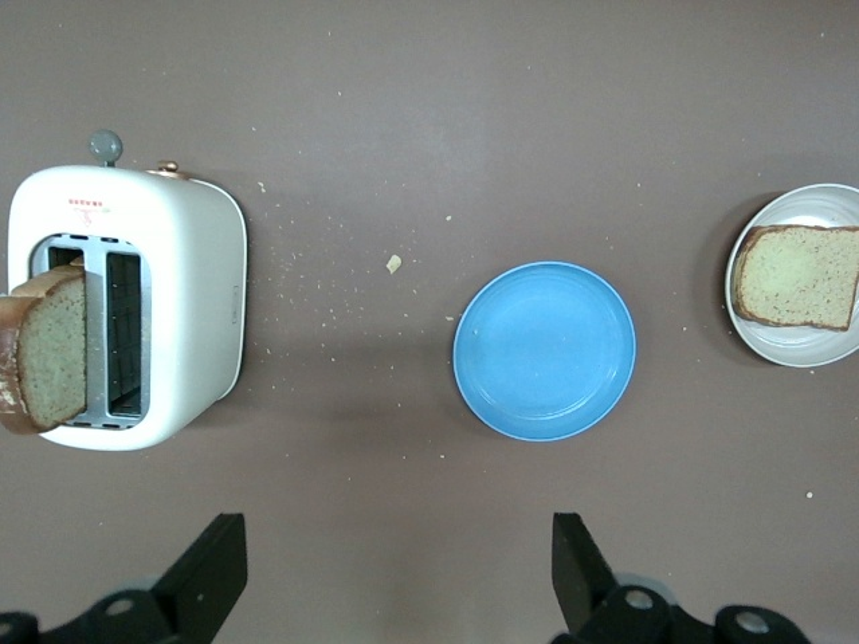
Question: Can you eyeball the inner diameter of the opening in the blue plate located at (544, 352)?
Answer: 0.186 meters

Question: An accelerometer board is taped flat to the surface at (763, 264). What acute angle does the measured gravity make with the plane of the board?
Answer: 87 deg

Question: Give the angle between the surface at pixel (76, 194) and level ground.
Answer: 6 deg

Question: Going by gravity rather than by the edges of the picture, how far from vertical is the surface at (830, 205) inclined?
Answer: 75 deg

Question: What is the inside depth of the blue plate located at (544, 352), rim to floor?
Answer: 0.016 meters

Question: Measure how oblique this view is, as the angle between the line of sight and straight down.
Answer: 10 deg

